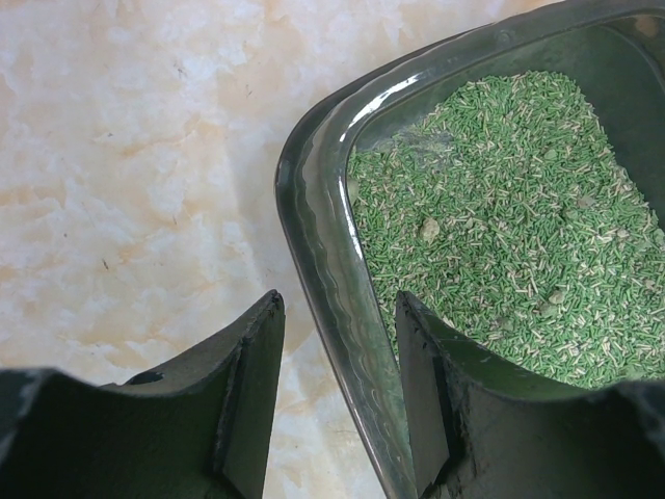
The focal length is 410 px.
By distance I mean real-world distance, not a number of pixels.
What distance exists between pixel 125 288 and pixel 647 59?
35.6cm

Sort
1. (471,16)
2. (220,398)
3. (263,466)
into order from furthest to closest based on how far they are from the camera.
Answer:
1. (471,16)
2. (263,466)
3. (220,398)

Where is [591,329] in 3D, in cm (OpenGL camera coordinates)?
(16.7, -5.2, -26.4)

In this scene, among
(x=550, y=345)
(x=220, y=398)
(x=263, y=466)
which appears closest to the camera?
(x=220, y=398)

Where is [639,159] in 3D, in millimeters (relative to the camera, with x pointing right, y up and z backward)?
(204, 61, -271)

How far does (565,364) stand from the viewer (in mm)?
260

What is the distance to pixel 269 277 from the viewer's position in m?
0.288

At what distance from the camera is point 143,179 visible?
0.286m

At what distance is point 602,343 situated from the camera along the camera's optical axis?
268 millimetres

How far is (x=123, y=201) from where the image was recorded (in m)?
0.284

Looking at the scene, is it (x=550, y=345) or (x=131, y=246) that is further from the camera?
(x=131, y=246)

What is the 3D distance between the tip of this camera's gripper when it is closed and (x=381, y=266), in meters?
0.129

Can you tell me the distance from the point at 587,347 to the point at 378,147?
195 mm

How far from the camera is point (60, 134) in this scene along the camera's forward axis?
0.930 ft

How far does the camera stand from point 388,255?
278mm

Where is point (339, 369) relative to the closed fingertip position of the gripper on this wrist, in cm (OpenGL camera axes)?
(0.0, -4.4, -6.7)

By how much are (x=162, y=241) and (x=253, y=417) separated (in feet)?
0.713

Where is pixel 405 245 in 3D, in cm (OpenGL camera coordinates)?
(4.7, 0.3, -28.0)

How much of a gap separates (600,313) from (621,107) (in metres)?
0.136

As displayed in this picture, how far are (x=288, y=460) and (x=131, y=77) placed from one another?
0.294 m

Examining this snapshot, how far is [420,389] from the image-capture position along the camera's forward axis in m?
0.106

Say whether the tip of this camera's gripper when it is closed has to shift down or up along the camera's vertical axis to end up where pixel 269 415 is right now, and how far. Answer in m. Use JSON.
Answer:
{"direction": "down", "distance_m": 0.030}

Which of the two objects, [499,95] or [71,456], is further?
[499,95]

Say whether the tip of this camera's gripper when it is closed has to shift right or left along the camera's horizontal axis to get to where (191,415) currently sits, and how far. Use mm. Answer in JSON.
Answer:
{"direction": "left", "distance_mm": 22}

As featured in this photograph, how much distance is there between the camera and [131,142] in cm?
28.6

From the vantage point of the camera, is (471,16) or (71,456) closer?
(71,456)

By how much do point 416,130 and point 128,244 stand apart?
0.220 metres
